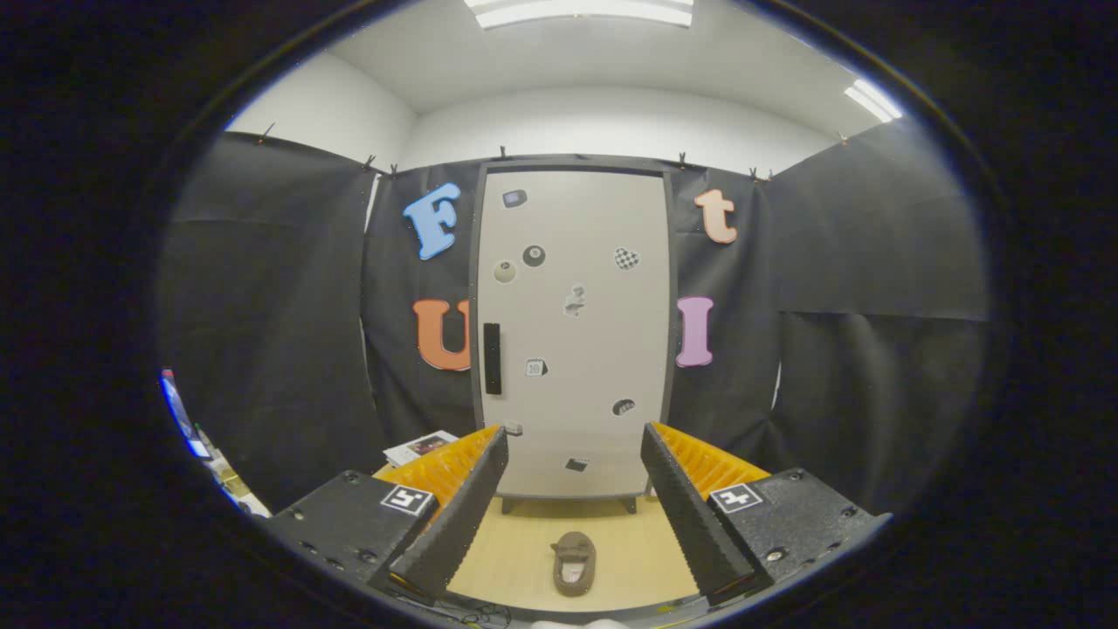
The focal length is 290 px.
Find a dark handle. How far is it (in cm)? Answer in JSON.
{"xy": [492, 359], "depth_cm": 51.9}
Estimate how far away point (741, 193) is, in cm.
100.9
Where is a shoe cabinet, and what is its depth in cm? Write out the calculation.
Position in the image: (576, 332)
Edges: (478, 332), (668, 335)
Span in the image = sqrt((668 - 478)^2 + (335 - 332)^2) = 190 px
Physical span: about 35.8 cm
Depth = focal length * physical span / span in the image = 290 * 35.8 / 190 = 54.6 cm
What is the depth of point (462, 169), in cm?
103.5
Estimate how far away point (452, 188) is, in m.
1.031
